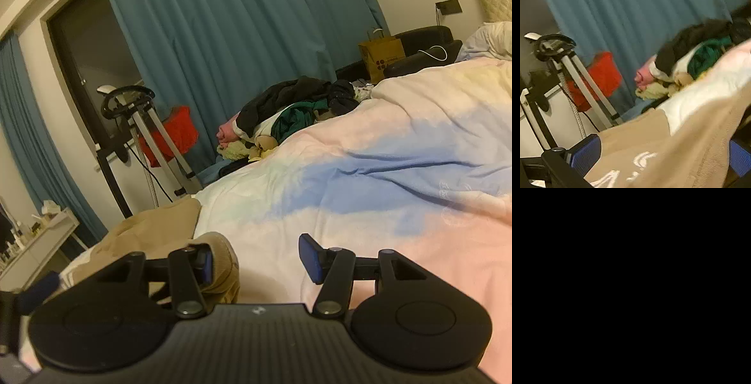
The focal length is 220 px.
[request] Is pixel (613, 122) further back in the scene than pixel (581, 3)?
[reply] No
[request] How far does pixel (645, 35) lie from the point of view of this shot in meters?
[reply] Pixel (645, 35) appears at a camera distance of 1.47 meters.
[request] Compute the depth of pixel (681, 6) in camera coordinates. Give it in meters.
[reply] The camera is separated from pixel (681, 6) by 1.44 meters.
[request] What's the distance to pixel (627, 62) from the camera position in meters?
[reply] The camera is separated from pixel (627, 62) by 1.48 meters.
